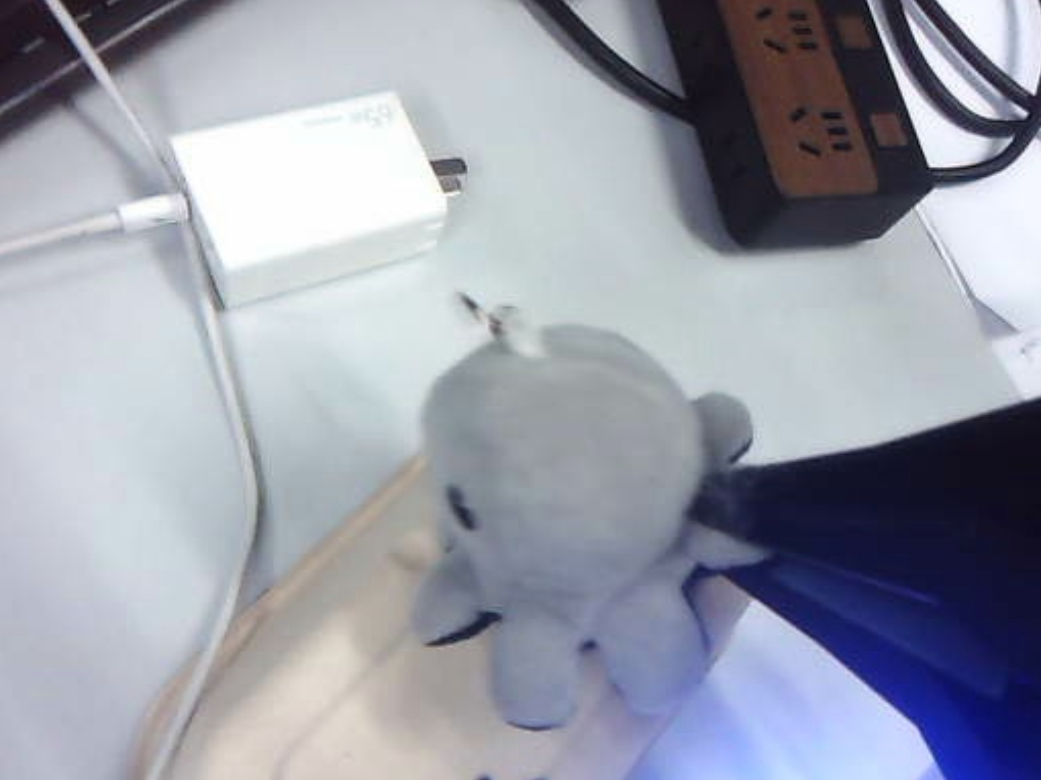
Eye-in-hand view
I need the width of the white charger. Use cm.
Answer: 4.8
Along whichever side is longest, how long is the white charger? Use cm.
Answer: 6.8
what's the real distance the tray @ [341, 770] to the power strip @ [788, 99]
Use cm.
Answer: 25.9
The octopus and the tray: which one is nearer to the camera?
Answer: octopus
